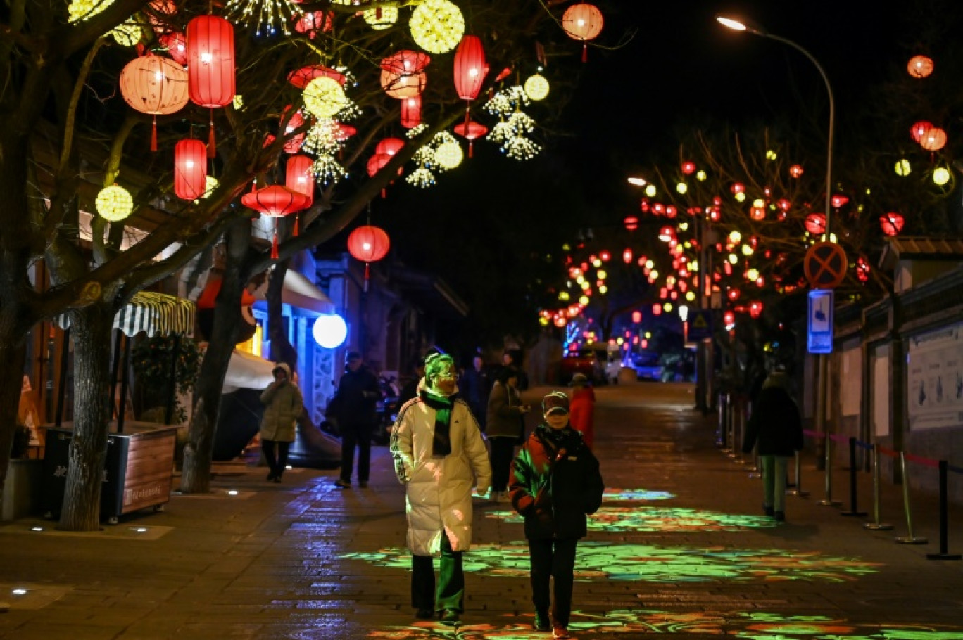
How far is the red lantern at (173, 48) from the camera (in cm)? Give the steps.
Edge pixels: (180, 32), (180, 64)
True size ≈ 29.9 cm
Size in the image = 64 - 32 = 32 px
Focal length ≈ 1350 px
Distance = focal length * true size / size in the image = 1350 * 29.9 / 32 = 1261.4 cm
